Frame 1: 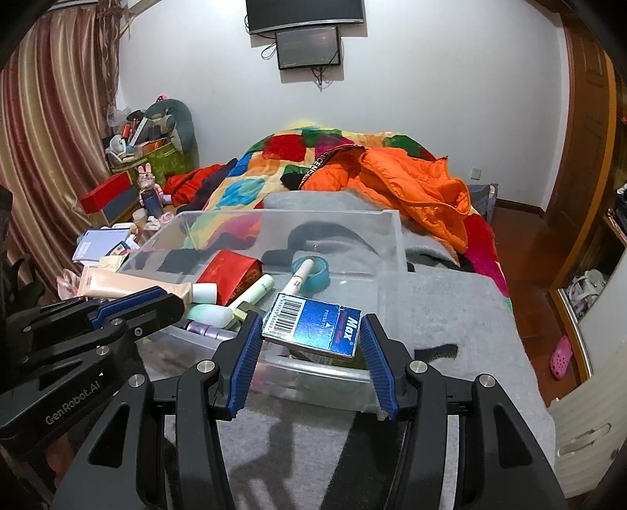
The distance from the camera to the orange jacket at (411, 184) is 42 cm.
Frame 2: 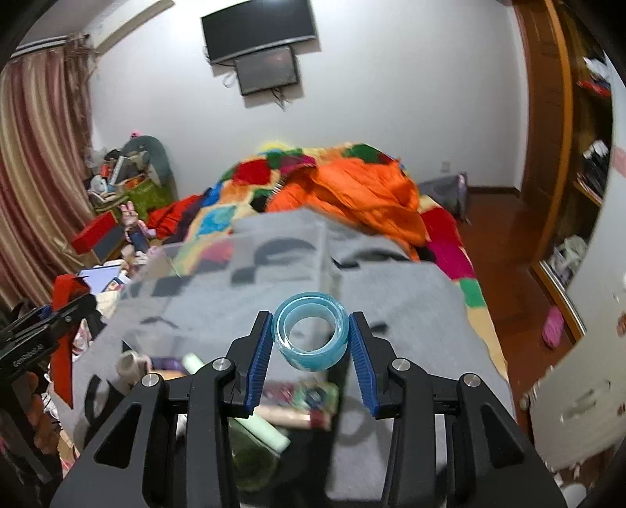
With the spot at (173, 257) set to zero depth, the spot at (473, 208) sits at 122 cm.
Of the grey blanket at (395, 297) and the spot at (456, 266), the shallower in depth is the grey blanket at (395, 297).
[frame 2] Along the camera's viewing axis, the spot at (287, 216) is 49 cm out.
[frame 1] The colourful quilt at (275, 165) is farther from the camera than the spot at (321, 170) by 22 cm.
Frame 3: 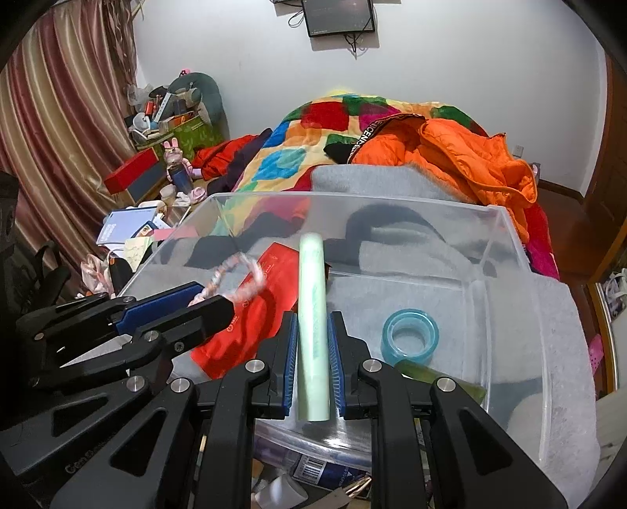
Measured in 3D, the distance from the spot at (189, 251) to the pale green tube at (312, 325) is 15 cm.
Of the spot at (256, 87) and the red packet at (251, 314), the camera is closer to the red packet at (251, 314).
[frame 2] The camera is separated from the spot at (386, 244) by 43 cm.
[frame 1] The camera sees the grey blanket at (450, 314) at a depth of 20 cm.
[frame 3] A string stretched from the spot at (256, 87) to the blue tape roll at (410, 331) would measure 182 cm.
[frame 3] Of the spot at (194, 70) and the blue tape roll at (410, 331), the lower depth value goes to the blue tape roll at (410, 331).
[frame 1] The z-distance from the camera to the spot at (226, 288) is 23 cm.
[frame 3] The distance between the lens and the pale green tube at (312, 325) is 11 cm.
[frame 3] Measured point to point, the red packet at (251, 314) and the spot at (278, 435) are 12 cm apart.
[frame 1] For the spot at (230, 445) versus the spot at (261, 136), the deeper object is the spot at (261, 136).
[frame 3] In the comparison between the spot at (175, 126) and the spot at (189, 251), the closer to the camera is the spot at (189, 251).
